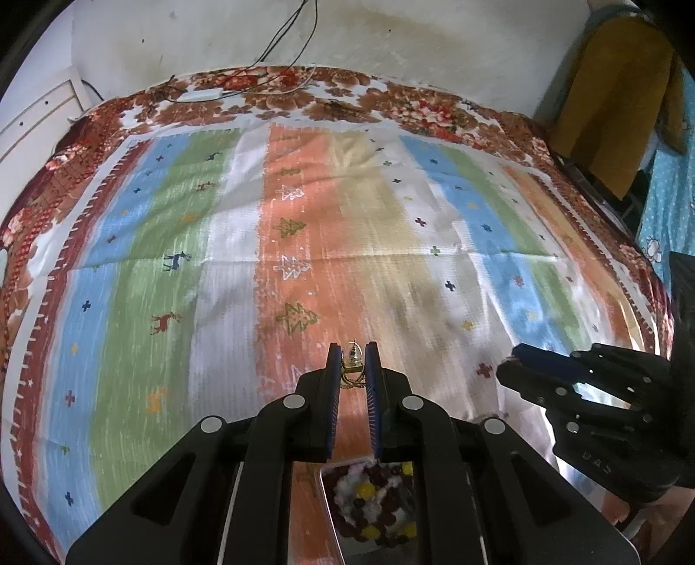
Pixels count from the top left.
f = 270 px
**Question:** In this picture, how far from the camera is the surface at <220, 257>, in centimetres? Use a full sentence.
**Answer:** In this image, the depth of the surface at <220, 257> is roughly 28.4 centimetres.

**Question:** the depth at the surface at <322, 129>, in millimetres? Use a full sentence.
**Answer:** Along the camera's viewing axis, the surface at <322, 129> is 529 millimetres out.

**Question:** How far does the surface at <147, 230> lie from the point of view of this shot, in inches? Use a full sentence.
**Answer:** The distance between the lens and the surface at <147, 230> is 11.1 inches.

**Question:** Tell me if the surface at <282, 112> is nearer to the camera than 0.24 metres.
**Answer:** no

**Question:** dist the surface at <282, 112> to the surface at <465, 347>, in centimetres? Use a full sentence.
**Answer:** The real-world distance between the surface at <282, 112> and the surface at <465, 347> is approximately 67.3 centimetres.

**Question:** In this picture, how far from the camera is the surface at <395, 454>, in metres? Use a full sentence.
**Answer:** The surface at <395, 454> sits 0.062 metres from the camera.

